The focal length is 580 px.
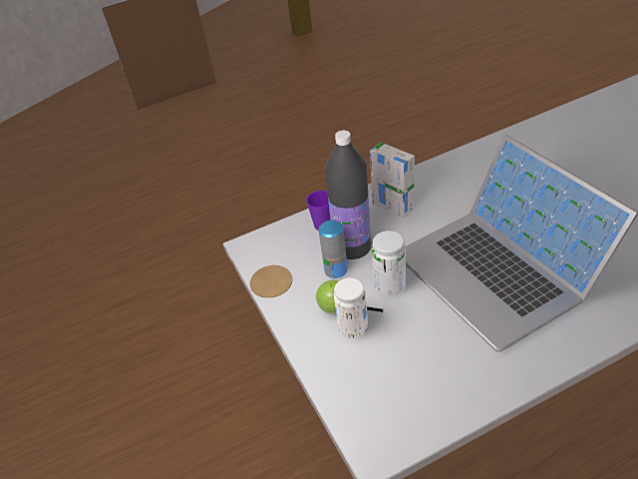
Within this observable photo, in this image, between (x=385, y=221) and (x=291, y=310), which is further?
(x=385, y=221)

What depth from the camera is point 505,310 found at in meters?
1.171

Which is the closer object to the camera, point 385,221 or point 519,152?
point 519,152

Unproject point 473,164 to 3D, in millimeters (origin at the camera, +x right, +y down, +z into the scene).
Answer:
(407, -200, 1547)

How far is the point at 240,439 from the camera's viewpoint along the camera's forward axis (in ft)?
6.271

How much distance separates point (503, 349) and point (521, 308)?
0.104 m

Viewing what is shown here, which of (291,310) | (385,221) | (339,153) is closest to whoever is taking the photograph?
(339,153)

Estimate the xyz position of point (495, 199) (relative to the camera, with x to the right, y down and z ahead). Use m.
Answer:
(0.400, -0.092, 1.324)

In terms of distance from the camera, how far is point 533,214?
49.09 inches

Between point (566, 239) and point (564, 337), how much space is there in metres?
0.202

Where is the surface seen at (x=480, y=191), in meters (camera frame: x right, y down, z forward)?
(0.376, -0.112, 1.358)

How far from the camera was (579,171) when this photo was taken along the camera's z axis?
1.480m

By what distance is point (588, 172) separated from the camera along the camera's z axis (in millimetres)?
1474

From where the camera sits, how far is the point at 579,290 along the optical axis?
1.177 m

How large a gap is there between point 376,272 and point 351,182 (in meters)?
0.196

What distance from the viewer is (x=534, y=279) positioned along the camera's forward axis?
4.008 feet

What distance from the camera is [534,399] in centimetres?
104.1

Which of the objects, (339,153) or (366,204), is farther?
(366,204)

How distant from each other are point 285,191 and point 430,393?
1.905 m

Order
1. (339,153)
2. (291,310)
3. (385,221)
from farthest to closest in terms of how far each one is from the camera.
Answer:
1. (385,221)
2. (291,310)
3. (339,153)

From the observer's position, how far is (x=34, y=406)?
2083 mm

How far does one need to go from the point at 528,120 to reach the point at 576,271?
63.9 centimetres

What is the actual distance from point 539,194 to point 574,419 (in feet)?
3.193
